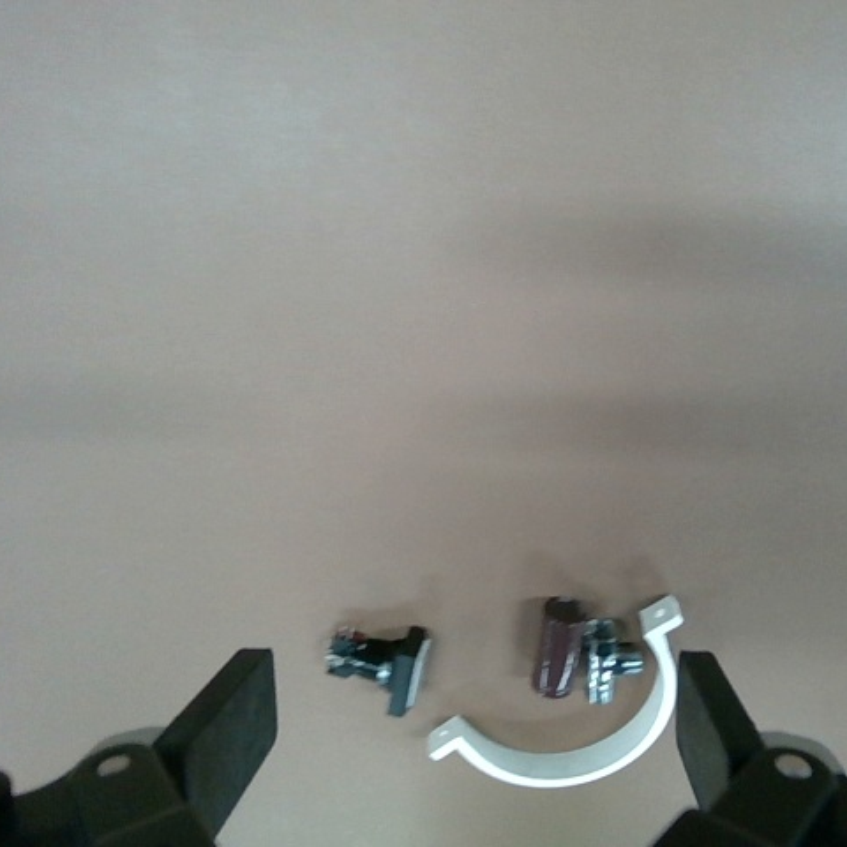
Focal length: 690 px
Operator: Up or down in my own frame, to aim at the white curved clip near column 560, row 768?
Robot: down
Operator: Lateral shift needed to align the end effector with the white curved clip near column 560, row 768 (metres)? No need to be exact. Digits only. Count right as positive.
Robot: 0.04
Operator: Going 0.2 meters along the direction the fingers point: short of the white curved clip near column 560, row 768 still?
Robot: yes
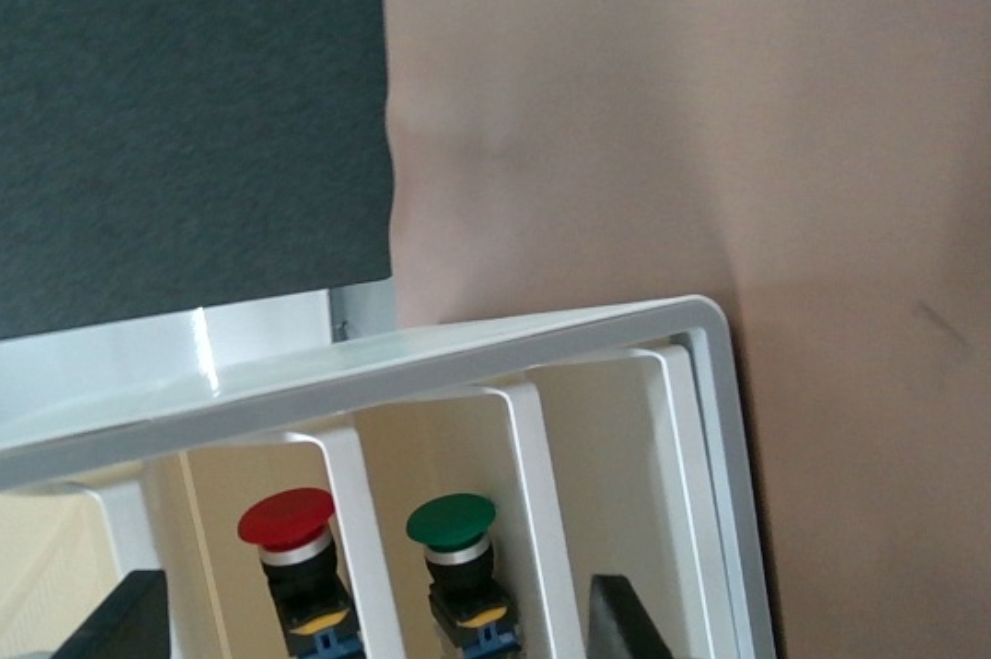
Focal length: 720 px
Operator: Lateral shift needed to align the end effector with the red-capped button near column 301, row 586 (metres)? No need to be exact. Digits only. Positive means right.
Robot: -0.04
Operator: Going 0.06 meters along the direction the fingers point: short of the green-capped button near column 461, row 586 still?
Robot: yes
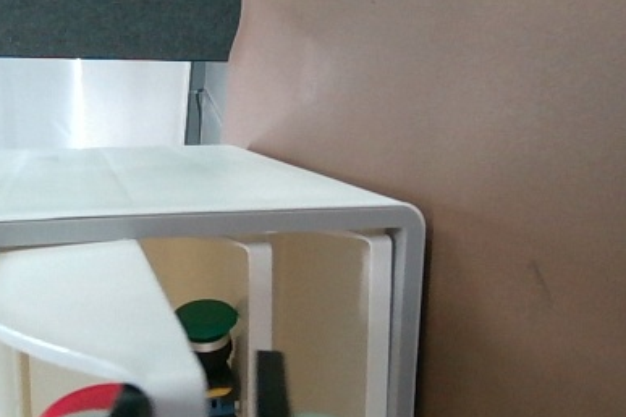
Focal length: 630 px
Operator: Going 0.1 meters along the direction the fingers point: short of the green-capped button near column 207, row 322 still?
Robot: yes
